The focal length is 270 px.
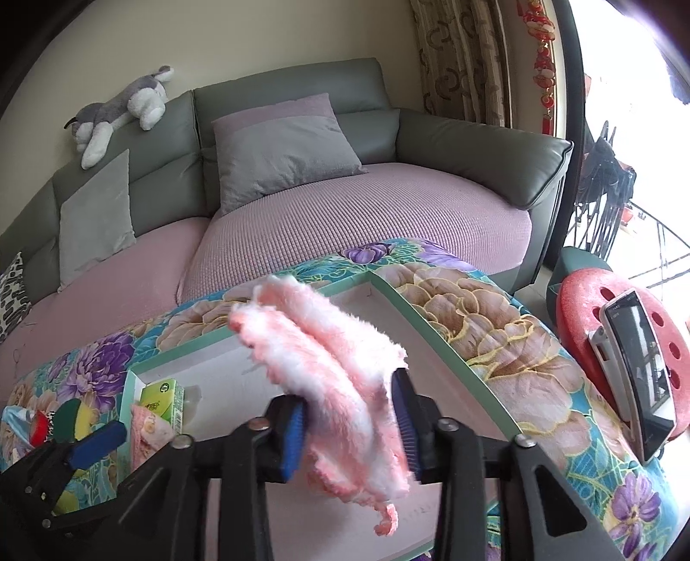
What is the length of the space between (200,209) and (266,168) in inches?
13.28

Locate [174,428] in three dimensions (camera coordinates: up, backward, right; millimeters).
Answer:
(-102, -166, -145)

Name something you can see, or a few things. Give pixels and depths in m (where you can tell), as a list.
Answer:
- fluffy pink-and-white striped cloth (332, 371): 0.107 m
- phone (638, 376)

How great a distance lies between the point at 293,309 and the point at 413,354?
12.7cm

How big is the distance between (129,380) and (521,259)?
0.813m

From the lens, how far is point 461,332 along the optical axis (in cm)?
22.3

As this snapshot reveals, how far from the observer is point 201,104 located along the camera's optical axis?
0.665 meters

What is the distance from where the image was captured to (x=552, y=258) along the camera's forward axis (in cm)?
94.0

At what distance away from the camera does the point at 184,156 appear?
707 millimetres

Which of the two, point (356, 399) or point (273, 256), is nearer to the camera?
point (356, 399)

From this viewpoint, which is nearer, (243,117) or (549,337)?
(549,337)

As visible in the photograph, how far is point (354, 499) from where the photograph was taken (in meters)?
0.098

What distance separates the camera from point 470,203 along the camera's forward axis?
502 mm

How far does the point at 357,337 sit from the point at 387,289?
0.136 meters

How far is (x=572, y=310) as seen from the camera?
23.8 centimetres

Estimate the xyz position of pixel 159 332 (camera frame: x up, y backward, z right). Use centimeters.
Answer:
(-3.7, -28.6, -25.3)

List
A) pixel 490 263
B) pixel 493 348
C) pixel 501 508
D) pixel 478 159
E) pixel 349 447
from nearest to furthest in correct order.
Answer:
pixel 501 508 → pixel 349 447 → pixel 493 348 → pixel 490 263 → pixel 478 159

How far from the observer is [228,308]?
0.306 metres
